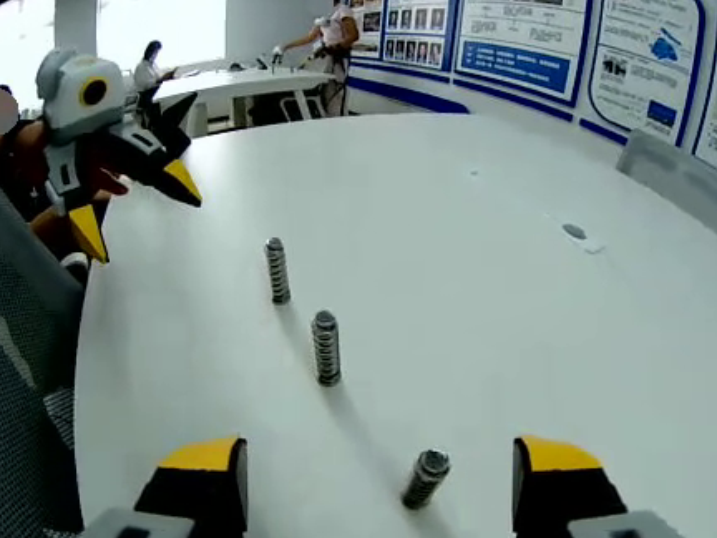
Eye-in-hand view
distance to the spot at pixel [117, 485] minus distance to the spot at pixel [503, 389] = -7.7cm
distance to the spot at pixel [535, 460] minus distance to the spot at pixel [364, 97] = -373.8cm
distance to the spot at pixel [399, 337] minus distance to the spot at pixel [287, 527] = 11.7cm
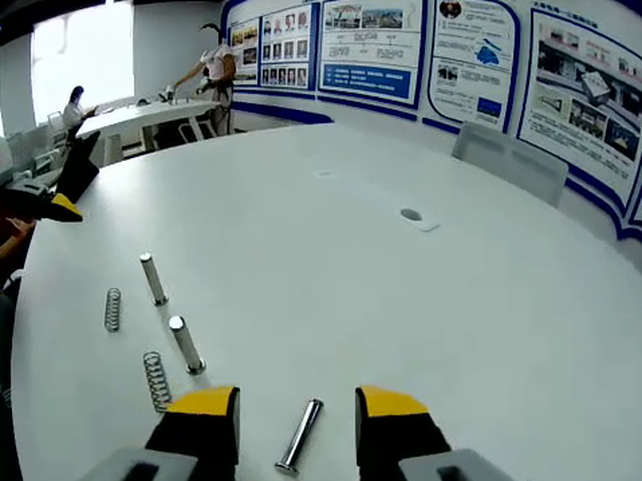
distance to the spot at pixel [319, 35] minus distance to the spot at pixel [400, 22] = 61.9cm
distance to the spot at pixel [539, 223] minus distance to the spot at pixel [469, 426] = 36.6cm
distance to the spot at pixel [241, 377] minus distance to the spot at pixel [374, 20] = -166.1cm
